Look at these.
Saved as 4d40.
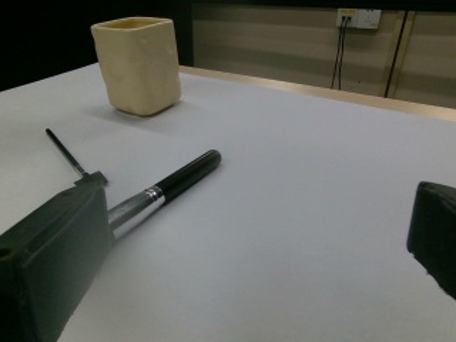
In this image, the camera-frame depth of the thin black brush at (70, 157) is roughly 32cm.
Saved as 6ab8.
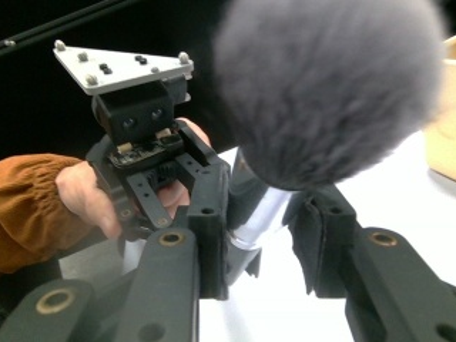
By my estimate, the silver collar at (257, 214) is 9cm from the camera.
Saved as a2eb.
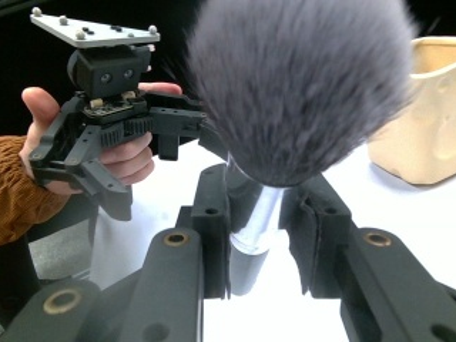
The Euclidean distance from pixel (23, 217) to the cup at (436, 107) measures 38cm.
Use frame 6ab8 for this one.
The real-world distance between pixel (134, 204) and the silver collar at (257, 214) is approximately 11cm.
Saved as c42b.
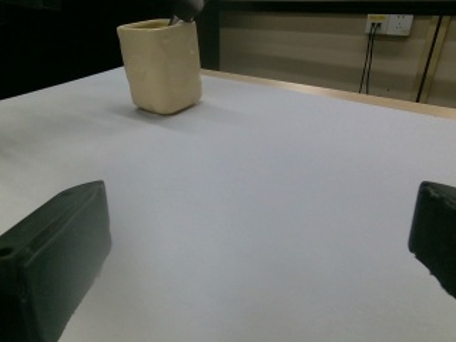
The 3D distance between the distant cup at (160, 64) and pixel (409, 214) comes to 31cm.
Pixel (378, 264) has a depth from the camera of 19cm.
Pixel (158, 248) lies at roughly 21cm from the camera.
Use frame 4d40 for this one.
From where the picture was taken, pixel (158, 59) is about 38cm away.
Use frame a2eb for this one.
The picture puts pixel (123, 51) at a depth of 23cm.
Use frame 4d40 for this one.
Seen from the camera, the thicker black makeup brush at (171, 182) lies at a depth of 26cm.
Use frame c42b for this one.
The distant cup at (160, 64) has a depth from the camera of 37cm.
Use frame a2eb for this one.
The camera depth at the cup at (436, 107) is 24cm.
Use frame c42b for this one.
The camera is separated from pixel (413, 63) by 127cm.
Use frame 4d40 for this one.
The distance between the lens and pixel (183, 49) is 139cm.
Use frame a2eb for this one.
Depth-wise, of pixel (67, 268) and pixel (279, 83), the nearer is pixel (279, 83).
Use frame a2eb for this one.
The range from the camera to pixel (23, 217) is 30cm.
